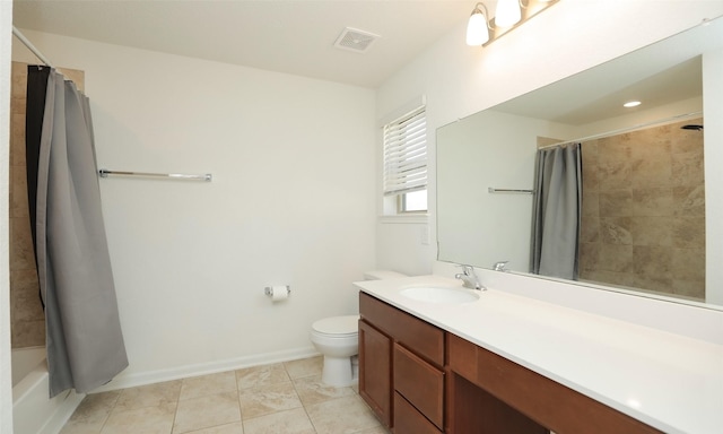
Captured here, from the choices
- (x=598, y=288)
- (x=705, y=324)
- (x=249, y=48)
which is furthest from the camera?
(x=249, y=48)

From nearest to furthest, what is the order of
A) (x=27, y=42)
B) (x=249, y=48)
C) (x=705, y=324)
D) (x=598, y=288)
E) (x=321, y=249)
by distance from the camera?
(x=705, y=324) → (x=598, y=288) → (x=27, y=42) → (x=249, y=48) → (x=321, y=249)

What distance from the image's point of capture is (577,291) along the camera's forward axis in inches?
51.8

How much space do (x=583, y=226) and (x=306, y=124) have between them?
209cm

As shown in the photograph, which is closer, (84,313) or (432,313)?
(432,313)

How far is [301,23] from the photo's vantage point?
1.96 meters

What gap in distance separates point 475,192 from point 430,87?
0.81 m

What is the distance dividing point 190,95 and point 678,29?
2636 millimetres

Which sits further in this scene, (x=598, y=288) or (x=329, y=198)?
(x=329, y=198)

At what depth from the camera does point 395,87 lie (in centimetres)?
262

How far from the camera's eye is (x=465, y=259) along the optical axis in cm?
192

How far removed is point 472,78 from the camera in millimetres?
1859

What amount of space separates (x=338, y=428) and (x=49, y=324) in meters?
1.62

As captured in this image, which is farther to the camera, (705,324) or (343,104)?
(343,104)

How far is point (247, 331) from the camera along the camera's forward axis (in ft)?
8.32

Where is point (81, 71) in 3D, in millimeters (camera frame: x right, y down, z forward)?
(-1814, -942, 2145)

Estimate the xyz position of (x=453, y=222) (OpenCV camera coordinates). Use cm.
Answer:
(57, 3, 205)

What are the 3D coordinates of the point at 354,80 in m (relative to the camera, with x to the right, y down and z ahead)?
(-0.06, -1.14, 2.77)

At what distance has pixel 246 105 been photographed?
8.34 feet

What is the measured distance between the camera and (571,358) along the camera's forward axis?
0.91 metres

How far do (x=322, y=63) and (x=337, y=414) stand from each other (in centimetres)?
235

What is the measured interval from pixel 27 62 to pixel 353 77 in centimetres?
213

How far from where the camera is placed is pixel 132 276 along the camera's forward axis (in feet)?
7.41
